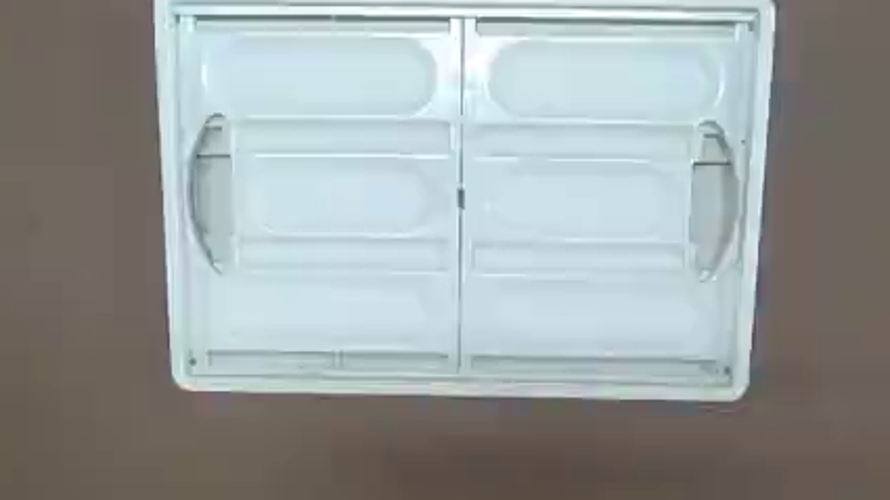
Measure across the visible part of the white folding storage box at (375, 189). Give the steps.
Physical size ≈ 41.9 cm
Opposite edges: (165, 186), (762, 196)
Size in pixels = √((762 - 165)² + (196 - 186)²) = 597 px
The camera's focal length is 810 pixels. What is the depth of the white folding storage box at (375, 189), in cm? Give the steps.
Distance = focal length · physical size / size in pixels = 810 · 41.9 / 597 = 56.8 cm
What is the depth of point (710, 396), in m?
0.59
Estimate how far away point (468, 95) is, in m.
0.56
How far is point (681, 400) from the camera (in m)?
0.62
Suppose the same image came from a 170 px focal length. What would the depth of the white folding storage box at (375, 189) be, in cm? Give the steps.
Distance = focal length · physical size / size in pixels = 170 · 41.9 / 597 = 11.9 cm
